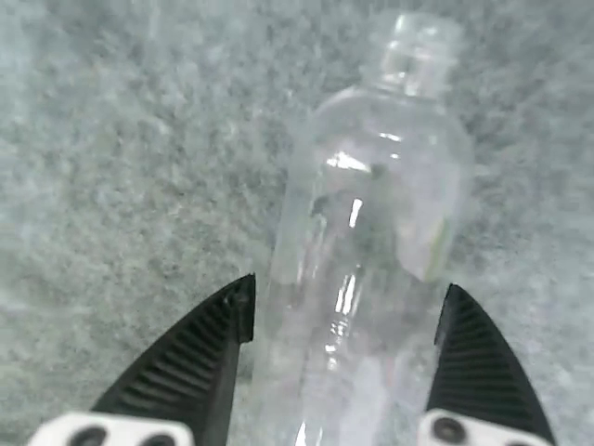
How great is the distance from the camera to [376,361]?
147 millimetres

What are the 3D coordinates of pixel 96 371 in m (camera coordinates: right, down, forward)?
(-0.071, 0.050, 0.143)

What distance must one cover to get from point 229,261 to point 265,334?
30 mm

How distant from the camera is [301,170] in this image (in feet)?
0.388

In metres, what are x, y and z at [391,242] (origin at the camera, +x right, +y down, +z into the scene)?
(0.026, 0.006, 0.129)

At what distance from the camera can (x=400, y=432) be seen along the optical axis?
0.528ft

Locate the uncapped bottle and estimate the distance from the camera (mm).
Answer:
(371,232), 127 mm

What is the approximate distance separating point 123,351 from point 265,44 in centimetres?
10.7

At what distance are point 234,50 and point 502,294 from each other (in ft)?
0.364

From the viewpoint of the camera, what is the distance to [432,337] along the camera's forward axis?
14.4 centimetres

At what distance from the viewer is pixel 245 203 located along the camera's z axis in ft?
0.399

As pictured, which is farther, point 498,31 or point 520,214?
point 520,214

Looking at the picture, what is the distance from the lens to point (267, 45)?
105mm

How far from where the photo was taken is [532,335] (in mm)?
145

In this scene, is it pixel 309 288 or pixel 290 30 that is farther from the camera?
pixel 309 288

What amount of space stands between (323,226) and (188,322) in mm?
47

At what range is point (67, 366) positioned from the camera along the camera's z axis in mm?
141
